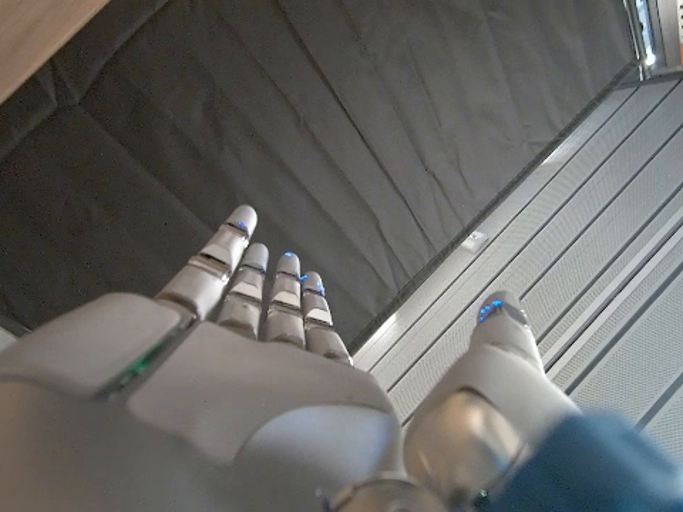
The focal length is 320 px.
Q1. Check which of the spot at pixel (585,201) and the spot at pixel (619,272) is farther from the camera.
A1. The spot at pixel (585,201)

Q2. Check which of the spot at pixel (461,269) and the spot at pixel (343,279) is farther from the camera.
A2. The spot at pixel (461,269)

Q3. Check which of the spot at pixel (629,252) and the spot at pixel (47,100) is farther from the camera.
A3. The spot at pixel (629,252)

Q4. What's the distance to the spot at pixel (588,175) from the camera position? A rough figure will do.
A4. 1.7 m

